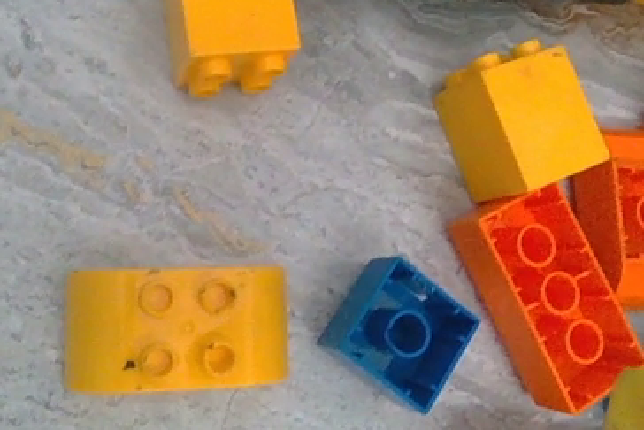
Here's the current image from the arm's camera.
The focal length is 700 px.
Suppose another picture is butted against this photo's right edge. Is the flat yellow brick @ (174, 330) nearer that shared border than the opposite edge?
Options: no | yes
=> no
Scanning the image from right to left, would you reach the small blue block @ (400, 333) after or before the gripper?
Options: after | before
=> before
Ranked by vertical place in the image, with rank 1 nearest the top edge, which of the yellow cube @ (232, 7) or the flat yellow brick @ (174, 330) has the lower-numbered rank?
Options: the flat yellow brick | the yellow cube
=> the yellow cube
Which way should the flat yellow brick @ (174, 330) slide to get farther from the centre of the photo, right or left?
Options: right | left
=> left
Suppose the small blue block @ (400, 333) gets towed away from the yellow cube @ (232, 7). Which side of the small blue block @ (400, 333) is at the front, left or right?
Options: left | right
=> right
